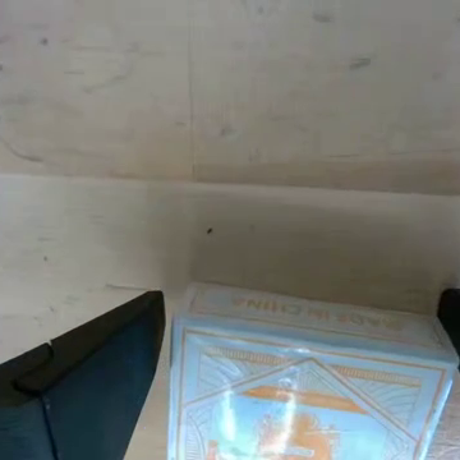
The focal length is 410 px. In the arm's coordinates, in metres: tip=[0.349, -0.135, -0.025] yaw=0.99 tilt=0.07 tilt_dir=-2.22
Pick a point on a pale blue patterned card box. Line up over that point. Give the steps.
Pale blue patterned card box: at (313, 389)
Going straight down, the gripper lands at: (310, 305)
Offset right in the image ≈ 0.001 m
Offset up in the image ≈ -0.007 m
Image right, in the arm's axes = (cos(yaw), sin(yaw)) = (cos(0.99), sin(0.99)) = (0.549, 0.836)
Image up, in the arm's axes = (-sin(yaw), cos(yaw)) = (-0.836, 0.549)
Move = offset right * image right + offset up * image up = 0.001 * (0.549, 0.836) + (-0.007) * (-0.836, 0.549) = (0.006, -0.003) m
New position = tip + move = (0.349, -0.135) + (0.006, -0.003) = (0.355, -0.138) m
Distance to move = sqrt(0.006^2 + (-0.003)^2) = 0.007 m
Lined up before the move (within 0.02 m)? 0.007 < 0.02, so yes
